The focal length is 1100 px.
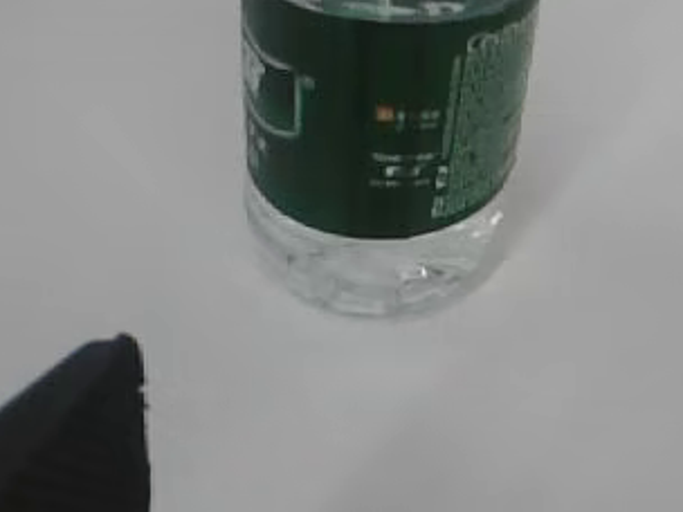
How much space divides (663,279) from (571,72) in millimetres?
83

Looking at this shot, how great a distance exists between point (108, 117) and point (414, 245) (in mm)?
103

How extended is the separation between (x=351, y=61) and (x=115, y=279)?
0.086 meters

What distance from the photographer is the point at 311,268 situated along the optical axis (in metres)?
0.236

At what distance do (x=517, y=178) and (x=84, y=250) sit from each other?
0.351 feet

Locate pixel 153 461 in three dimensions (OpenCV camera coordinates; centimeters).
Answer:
(-3.5, 3.9, 22.1)

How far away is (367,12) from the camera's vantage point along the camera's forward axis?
0.190 meters

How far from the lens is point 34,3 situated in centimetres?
32.5

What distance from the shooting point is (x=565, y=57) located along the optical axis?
321 millimetres

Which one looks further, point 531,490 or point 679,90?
point 679,90

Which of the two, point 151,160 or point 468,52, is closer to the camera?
point 468,52

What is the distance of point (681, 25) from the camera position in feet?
1.102

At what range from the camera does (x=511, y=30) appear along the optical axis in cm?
20.3

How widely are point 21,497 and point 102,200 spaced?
0.184 m

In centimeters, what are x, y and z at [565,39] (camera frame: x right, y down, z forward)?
(6.8, -6.6, 32.8)

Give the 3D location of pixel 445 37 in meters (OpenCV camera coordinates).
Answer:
(0.018, -0.039, 0.194)

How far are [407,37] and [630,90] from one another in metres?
0.139

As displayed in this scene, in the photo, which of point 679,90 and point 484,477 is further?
point 679,90

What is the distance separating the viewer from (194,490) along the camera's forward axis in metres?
0.217

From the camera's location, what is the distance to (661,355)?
9.54 inches

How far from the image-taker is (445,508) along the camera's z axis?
0.215 m
